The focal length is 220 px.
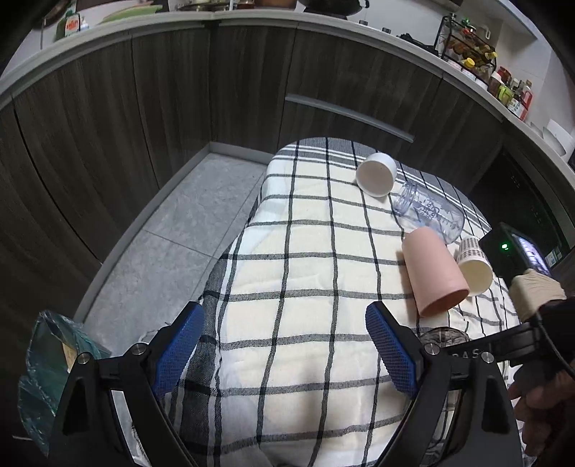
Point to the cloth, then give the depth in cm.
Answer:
[306,251], 27.2 cm

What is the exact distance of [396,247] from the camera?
301mm

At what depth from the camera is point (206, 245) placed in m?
0.827

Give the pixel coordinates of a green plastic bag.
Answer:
(47, 359)

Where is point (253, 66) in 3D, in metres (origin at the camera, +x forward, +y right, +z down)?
(0.711, -0.137, -0.758)

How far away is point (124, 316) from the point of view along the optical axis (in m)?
0.600

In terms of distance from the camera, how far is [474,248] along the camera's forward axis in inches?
10.12

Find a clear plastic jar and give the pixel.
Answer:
(427, 212)

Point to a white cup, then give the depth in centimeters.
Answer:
[376, 174], 33.3 centimeters

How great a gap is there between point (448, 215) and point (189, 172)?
1121 mm

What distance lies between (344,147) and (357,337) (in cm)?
40.6

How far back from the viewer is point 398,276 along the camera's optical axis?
27.2 centimetres

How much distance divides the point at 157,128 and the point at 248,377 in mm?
862

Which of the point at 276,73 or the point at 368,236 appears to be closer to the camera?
the point at 368,236

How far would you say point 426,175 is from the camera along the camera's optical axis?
0.462m

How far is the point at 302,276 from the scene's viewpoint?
0.251m

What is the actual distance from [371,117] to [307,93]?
11.34 inches

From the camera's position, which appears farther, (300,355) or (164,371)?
(300,355)

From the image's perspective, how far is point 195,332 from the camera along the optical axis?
0.094 meters

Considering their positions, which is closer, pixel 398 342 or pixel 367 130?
pixel 398 342

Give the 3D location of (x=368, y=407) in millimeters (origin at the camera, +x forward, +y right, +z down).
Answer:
(169, 86, 168)
